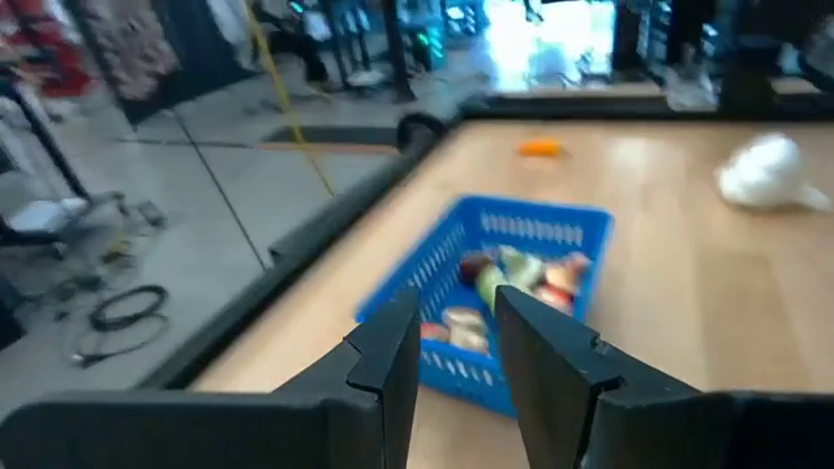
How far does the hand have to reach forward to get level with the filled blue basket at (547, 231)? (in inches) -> Roughly 7.7 inches ahead of the tips.
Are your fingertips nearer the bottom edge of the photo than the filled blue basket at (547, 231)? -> Yes.
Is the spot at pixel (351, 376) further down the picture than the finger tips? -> Yes.
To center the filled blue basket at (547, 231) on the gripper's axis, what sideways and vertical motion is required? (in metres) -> Move 0.082 metres to the right and 0.045 metres down.
